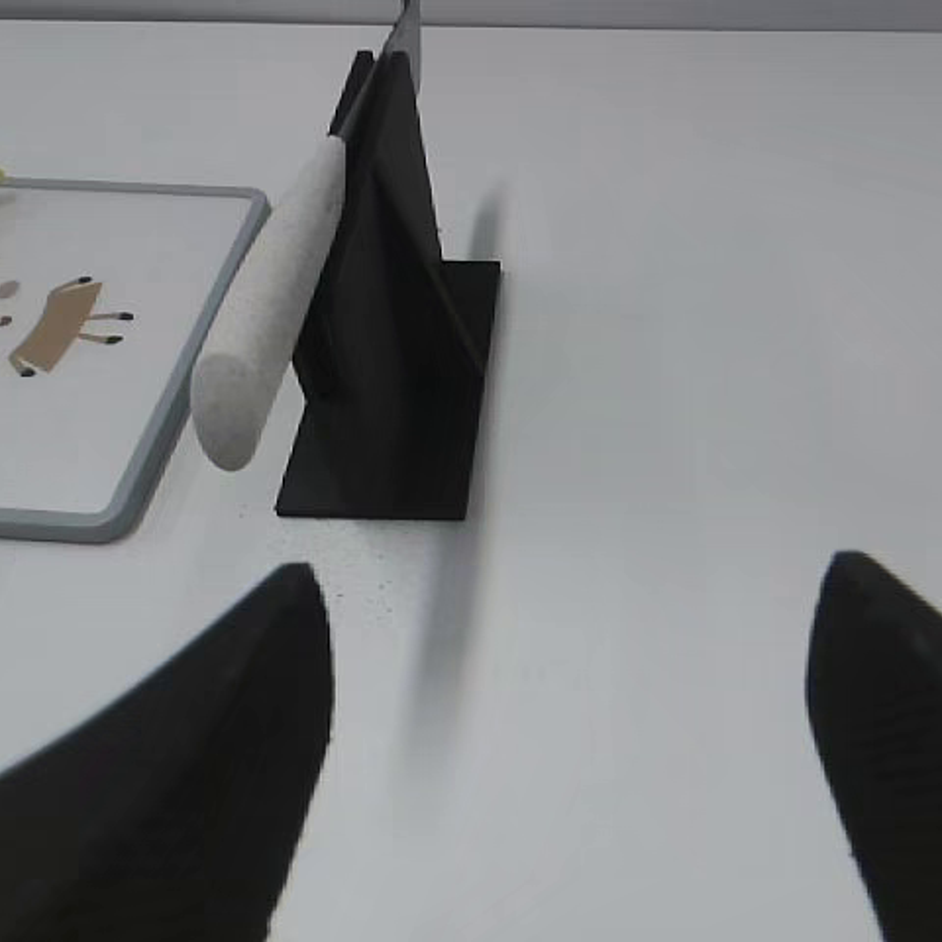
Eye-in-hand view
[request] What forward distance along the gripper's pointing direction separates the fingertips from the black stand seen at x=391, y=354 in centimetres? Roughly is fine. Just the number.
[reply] 27
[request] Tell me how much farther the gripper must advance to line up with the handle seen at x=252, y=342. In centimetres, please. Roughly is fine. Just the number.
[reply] 15
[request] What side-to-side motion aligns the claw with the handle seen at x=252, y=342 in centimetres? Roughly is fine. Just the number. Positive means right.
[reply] -8
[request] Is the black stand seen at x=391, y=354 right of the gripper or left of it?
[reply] left
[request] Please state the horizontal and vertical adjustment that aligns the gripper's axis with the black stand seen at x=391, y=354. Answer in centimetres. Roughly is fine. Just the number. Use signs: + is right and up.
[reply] [-7, -6]
